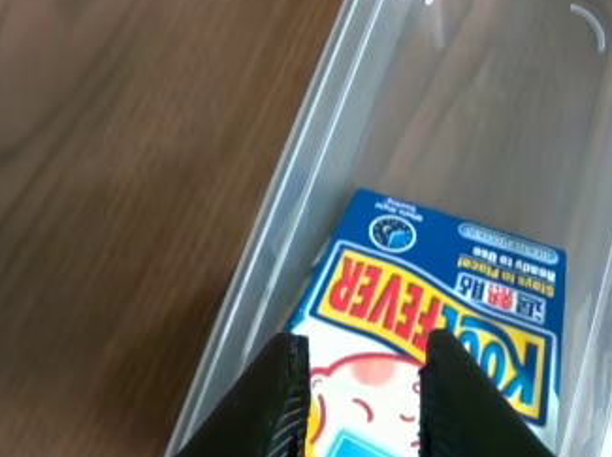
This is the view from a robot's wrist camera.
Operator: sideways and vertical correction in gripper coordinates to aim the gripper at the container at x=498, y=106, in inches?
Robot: 3.2 in to the right, 2.1 in down
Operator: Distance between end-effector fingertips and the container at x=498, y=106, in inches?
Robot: 9.9 in
